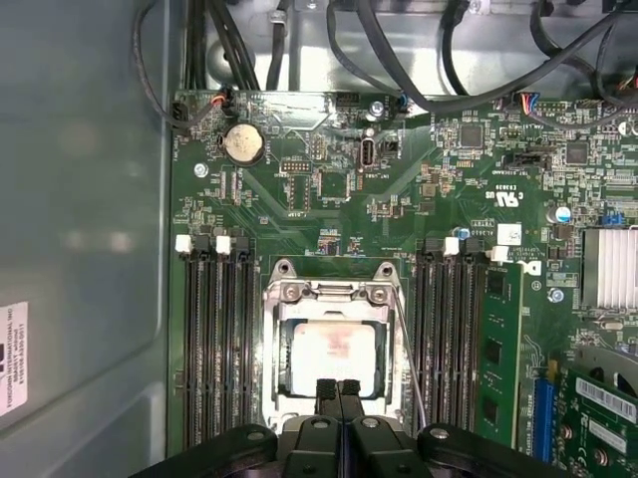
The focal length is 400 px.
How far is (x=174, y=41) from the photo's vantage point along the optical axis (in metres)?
0.217

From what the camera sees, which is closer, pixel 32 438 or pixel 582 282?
pixel 32 438

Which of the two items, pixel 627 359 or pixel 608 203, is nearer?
pixel 627 359

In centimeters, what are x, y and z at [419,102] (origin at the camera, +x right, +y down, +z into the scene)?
(5.0, -6.9, 19.3)

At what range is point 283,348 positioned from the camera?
0.694 ft

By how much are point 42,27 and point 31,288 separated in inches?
3.01

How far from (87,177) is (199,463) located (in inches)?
4.17

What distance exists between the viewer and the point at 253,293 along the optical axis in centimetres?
21.3

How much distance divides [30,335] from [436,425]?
12.1cm

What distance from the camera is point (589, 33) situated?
0.627 ft

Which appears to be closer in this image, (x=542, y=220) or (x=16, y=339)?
(x=16, y=339)

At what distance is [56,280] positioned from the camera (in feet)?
0.416

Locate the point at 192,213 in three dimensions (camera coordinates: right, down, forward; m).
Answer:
(-0.067, -0.016, 0.215)

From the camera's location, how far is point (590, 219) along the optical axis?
0.213 m

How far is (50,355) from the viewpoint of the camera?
12.5 cm

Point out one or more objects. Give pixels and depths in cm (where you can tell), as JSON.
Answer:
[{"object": "cover", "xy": [334, 311], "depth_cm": 20.8}, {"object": "chip", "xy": [334, 359], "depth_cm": 20.7}, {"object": "cables", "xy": [384, 53]}, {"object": "green board", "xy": [399, 208], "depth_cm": 21.4}, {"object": "grey case wall", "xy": [80, 200], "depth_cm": 13.8}]

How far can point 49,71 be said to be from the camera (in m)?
0.117

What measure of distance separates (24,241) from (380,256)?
0.156m
